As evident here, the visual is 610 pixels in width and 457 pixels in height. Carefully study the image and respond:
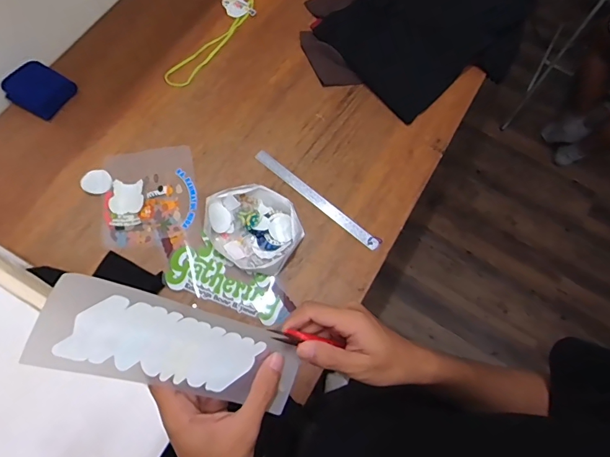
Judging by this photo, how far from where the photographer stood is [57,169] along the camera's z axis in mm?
890

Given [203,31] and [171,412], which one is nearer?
[171,412]

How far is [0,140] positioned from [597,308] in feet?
7.033

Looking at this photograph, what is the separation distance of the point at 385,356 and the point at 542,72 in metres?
1.991

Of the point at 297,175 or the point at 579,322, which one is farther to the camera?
the point at 579,322

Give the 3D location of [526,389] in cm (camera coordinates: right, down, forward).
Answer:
(24.4, 17.8, 45.1)

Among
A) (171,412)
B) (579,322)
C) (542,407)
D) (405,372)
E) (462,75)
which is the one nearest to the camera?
(171,412)

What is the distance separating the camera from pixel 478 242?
1.740 metres

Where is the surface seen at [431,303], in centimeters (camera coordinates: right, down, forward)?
(51.5, 30.7, 167.0)

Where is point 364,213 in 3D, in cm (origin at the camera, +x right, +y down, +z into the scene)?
(13.0, -3.2, 89.6)

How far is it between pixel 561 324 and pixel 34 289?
1.821m

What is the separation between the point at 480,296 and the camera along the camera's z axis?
5.412 ft

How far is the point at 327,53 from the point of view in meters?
0.995

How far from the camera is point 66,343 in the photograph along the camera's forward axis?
268mm

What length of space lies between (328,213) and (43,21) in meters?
0.815

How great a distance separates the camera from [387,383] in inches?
14.48

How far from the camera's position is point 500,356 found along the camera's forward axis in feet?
5.278

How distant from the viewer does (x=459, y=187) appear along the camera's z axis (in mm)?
1801

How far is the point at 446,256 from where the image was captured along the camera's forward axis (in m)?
1.712

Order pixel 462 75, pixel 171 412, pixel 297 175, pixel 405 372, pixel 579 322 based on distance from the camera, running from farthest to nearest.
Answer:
1. pixel 579 322
2. pixel 462 75
3. pixel 297 175
4. pixel 405 372
5. pixel 171 412

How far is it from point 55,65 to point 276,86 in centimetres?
53.5

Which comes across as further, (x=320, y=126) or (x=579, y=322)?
(x=579, y=322)

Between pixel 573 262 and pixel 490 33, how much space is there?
1.202 m
